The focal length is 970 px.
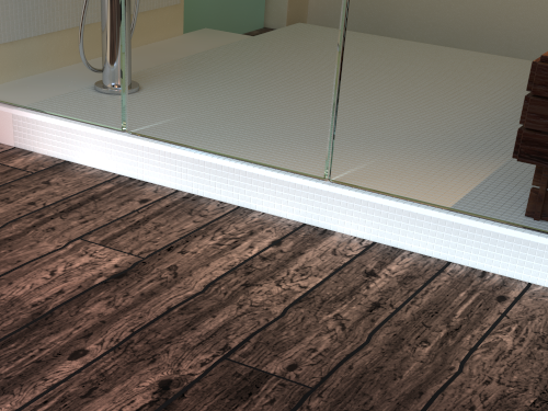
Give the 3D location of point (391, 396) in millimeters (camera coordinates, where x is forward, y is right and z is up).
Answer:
(1903, 233, -377)

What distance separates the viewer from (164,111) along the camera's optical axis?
9.31ft

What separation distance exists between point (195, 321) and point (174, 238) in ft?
1.50

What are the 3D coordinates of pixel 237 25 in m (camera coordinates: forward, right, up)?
(2.62, -0.10, 0.48)

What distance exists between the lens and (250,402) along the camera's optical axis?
185 cm

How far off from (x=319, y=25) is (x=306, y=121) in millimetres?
257

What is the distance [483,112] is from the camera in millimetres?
2357

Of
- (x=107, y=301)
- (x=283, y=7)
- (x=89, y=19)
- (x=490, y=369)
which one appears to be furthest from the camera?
(x=89, y=19)

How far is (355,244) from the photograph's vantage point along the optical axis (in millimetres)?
2579

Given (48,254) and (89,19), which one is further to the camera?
(89,19)

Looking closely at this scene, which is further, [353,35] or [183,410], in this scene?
[353,35]

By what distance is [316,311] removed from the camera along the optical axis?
7.26 feet

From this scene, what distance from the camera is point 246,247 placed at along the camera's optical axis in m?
2.53

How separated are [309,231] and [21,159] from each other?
1001mm

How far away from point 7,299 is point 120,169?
2.82 feet

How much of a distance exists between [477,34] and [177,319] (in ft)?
3.15

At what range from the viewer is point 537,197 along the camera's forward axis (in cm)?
236

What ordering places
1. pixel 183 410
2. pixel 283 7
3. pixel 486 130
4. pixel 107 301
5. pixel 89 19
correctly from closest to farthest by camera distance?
pixel 183 410 → pixel 107 301 → pixel 486 130 → pixel 283 7 → pixel 89 19

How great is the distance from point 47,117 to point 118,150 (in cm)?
29

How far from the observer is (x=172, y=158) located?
9.35 feet

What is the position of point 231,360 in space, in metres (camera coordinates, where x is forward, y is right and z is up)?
(1.99, -0.09, -0.32)

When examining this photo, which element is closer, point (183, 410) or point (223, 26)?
point (183, 410)

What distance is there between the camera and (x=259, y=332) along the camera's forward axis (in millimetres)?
2109
